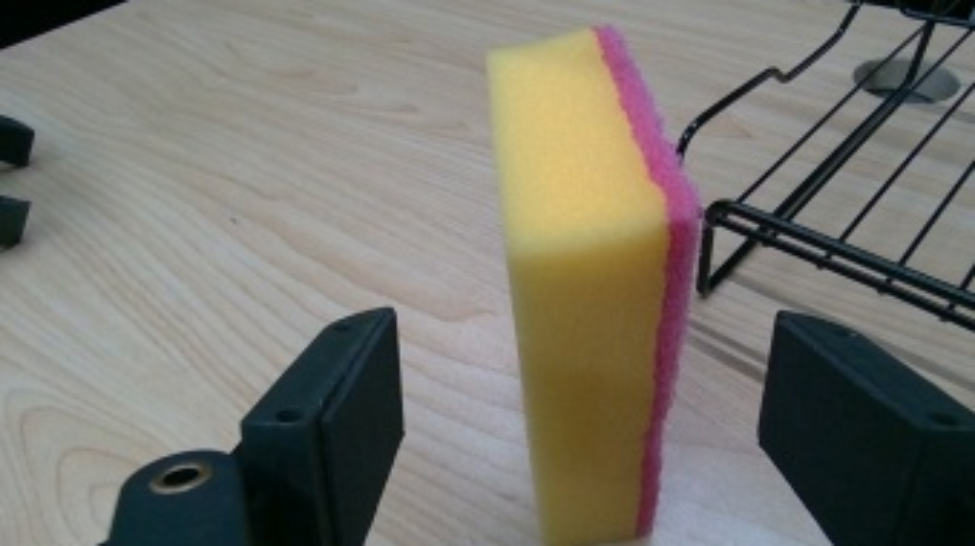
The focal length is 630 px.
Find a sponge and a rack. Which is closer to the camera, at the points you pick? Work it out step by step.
Sponge: pixel (596, 193), depth ≈ 9.5 cm
Rack: pixel (956, 145), depth ≈ 28.0 cm
Depths: 9.5 < 28.0
Closer: sponge
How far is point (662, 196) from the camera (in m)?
0.09
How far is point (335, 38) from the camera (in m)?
0.41
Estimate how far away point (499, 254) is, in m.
0.25
